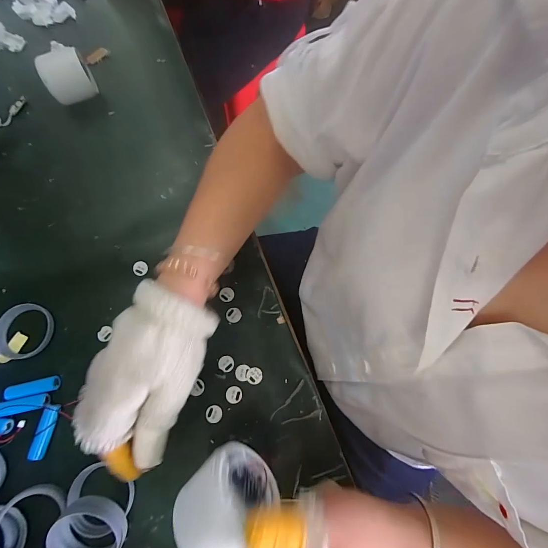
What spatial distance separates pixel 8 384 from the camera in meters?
0.315

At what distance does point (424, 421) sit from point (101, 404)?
0.221 meters

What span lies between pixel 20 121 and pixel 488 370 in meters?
0.596

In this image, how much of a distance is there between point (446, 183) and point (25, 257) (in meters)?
0.441

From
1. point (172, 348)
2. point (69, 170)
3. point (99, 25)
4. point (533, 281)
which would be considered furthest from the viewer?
point (99, 25)

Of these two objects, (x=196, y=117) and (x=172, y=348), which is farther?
(x=196, y=117)

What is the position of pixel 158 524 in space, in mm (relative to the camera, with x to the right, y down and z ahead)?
(-109, 236, 285)

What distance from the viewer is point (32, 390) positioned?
0.311 meters

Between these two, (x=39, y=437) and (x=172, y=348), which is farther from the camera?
(x=39, y=437)

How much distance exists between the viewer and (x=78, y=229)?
36.8 centimetres

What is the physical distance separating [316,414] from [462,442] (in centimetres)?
15.2

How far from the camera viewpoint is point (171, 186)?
1.268ft

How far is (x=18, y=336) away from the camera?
1.091ft

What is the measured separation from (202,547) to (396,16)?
0.337 meters

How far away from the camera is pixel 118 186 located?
38.6cm

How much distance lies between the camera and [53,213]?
0.376m

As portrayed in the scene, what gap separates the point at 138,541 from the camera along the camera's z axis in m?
0.280

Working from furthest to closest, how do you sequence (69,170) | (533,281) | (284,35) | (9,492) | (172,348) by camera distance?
(284,35) → (69,170) → (9,492) → (172,348) → (533,281)

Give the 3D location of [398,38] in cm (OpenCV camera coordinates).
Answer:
(7.3, -13.8, 17.7)

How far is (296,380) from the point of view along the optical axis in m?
0.321

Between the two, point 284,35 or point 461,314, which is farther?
point 284,35

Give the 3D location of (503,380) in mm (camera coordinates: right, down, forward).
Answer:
(122, 57, 164)

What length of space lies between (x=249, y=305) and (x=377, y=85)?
238 mm
